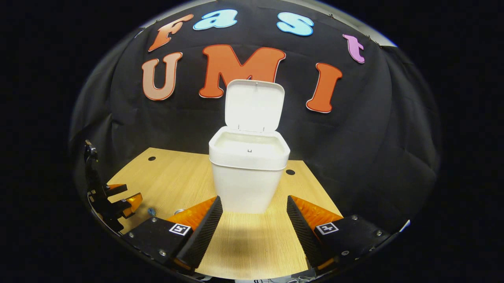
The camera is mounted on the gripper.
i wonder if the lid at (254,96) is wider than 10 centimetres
yes
